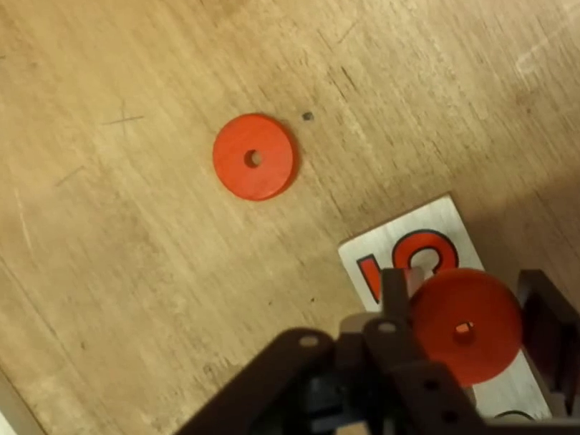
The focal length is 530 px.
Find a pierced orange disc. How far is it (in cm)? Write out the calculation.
Pixel: (253, 143)
Edge pixels: (254, 114), (254, 199)
Apparent size = 199 - 114 = 85 px
Real size ~ 3.6 cm
Distance from the camera = focal length * real size / apparent size = 530 * 3.6 / 85 = 22.4 cm
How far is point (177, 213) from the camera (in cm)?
24.1
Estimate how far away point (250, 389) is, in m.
0.10
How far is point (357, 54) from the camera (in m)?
0.22
